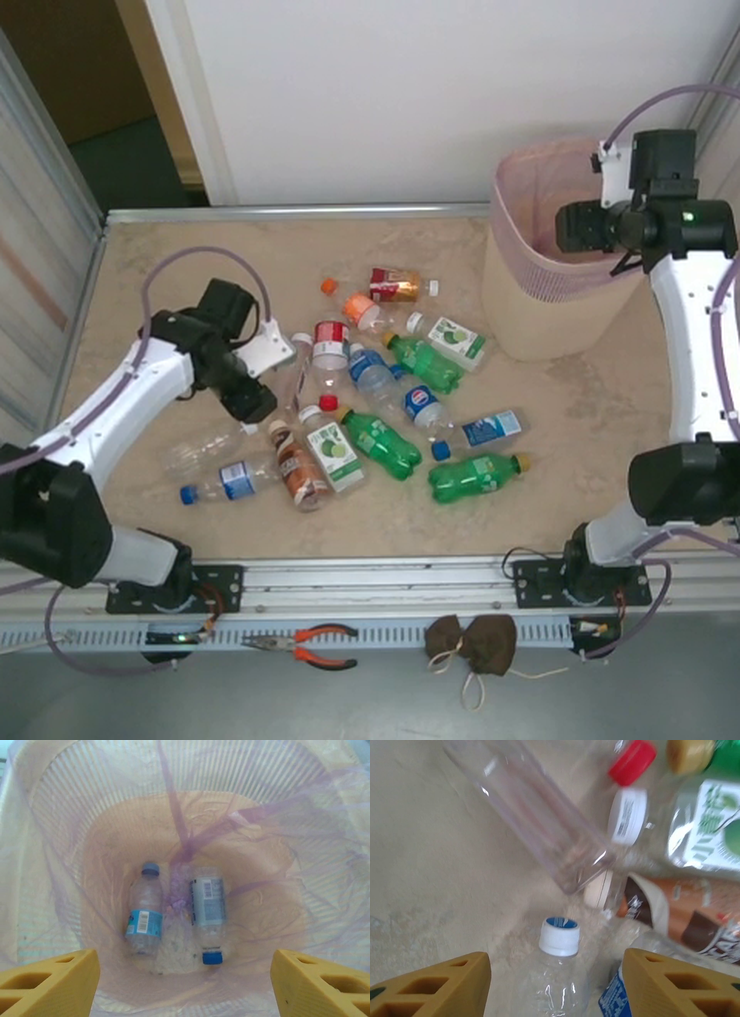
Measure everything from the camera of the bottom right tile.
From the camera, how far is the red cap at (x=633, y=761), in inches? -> 5.8 in
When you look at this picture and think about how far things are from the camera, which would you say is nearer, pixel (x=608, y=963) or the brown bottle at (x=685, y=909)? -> the brown bottle at (x=685, y=909)
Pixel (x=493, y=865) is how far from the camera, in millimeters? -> 205 mm
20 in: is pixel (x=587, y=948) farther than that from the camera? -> no
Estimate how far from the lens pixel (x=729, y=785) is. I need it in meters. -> 0.140 m
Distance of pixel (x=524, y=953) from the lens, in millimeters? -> 219 mm
